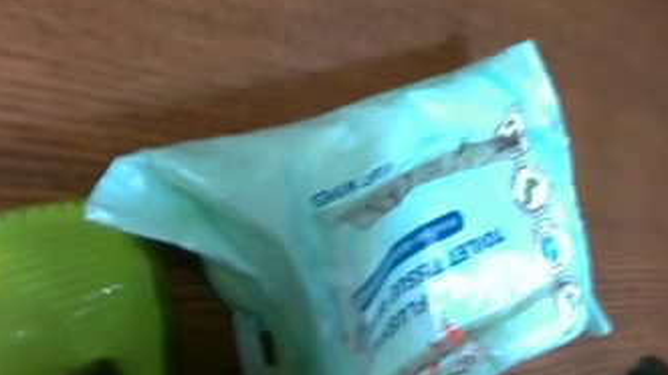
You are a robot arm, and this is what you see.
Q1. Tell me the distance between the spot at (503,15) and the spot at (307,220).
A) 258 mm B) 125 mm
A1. B

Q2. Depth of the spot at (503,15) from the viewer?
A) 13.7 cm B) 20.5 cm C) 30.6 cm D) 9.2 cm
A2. B

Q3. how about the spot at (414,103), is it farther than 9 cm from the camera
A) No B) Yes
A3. B

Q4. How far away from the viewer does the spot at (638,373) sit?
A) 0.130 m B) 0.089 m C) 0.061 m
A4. B

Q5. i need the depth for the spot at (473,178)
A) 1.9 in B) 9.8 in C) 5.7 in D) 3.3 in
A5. C

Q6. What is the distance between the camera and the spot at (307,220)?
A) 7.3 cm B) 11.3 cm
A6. B

